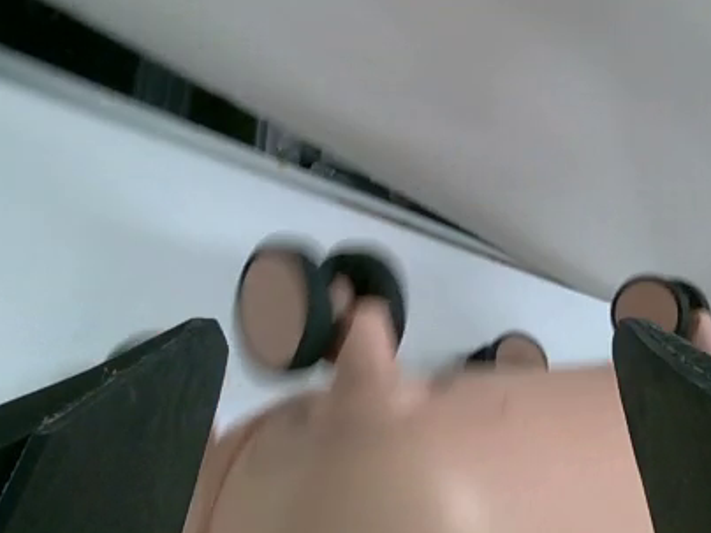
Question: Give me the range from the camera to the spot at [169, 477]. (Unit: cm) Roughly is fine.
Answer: 13 centimeters

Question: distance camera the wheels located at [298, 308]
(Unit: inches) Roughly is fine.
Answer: 10 inches

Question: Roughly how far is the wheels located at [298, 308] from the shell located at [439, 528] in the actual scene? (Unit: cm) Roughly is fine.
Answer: 9 centimeters

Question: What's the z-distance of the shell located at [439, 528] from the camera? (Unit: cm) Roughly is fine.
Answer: 22 centimeters

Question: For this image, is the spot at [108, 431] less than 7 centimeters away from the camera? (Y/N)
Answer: N

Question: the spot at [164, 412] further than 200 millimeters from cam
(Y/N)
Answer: N

